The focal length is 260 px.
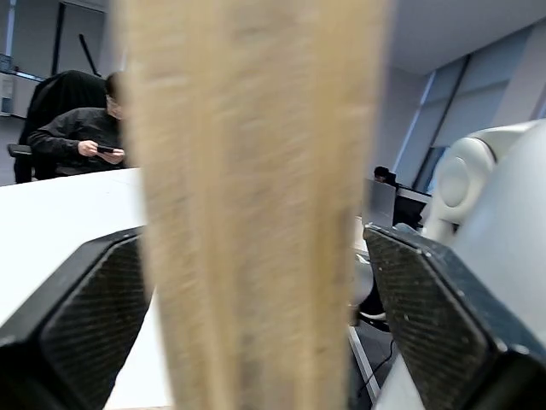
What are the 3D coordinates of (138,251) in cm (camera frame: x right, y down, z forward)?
(-3.9, 1.0, 7.6)

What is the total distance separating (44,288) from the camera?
0.189 feet

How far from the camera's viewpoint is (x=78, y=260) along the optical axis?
6.5cm

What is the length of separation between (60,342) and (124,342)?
0.074 ft

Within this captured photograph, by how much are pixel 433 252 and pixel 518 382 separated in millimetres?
29

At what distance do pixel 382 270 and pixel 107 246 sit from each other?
82 millimetres

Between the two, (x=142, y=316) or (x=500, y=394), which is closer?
(x=500, y=394)

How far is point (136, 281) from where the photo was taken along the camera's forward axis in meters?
0.08

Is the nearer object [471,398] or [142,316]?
[471,398]

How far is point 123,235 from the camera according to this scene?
0.249 ft

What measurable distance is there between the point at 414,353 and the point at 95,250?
0.09 meters

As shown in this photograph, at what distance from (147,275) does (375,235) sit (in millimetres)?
74

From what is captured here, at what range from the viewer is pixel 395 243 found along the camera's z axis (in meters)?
0.08

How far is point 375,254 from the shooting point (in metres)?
0.09

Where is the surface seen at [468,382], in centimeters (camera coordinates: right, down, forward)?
(3.9, 3.2, 5.1)

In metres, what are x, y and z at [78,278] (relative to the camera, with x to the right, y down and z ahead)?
(-0.044, 0.014, 0.058)

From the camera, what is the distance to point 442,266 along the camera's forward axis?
0.06m

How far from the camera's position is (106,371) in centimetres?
6.4

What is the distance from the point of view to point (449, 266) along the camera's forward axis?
0.06 m

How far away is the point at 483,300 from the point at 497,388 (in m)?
0.02
